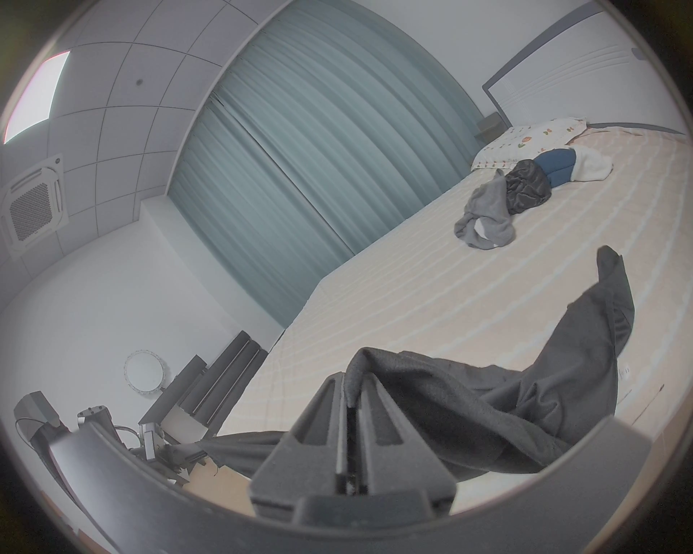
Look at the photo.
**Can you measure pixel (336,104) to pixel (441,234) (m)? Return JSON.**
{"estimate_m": 1.46}

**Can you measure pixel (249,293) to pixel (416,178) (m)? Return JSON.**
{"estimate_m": 2.51}

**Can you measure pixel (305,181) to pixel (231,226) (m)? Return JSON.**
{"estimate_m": 1.14}

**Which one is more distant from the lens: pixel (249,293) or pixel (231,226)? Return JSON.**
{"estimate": "pixel (249,293)"}

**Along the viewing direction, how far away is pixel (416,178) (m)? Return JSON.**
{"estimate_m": 1.37}

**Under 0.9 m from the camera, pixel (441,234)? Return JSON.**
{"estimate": true}

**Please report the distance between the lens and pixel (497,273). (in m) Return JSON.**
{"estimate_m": 0.33}

